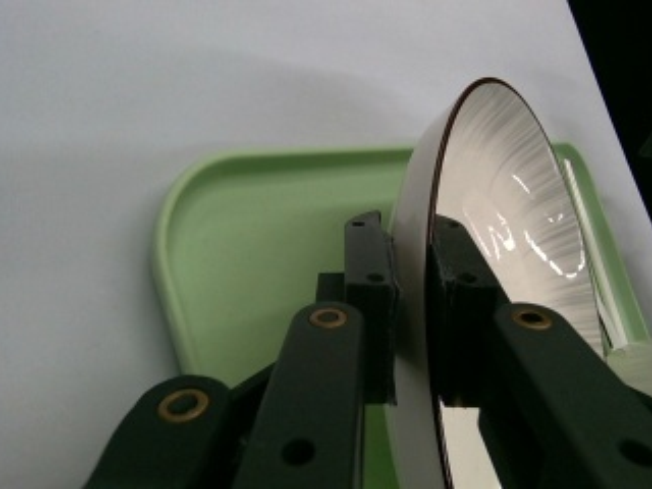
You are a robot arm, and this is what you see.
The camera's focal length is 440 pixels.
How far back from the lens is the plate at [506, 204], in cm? 18.7 cm
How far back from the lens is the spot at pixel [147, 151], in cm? 14.3 cm
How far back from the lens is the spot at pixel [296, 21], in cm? 20.1 cm
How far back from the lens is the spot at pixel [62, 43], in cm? 13.6 cm
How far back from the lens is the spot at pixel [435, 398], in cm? 7.9 cm
